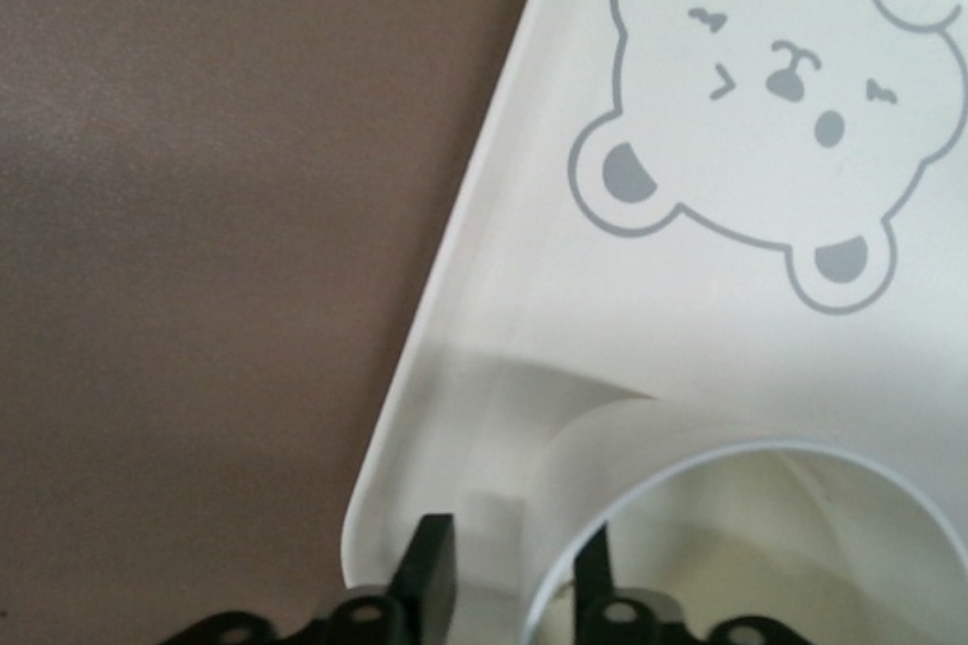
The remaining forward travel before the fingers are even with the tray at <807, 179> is 0.037 m.
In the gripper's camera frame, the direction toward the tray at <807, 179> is up.
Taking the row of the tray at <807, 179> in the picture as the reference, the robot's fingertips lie below it.
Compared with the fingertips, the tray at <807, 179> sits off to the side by 0.077 m to the right.
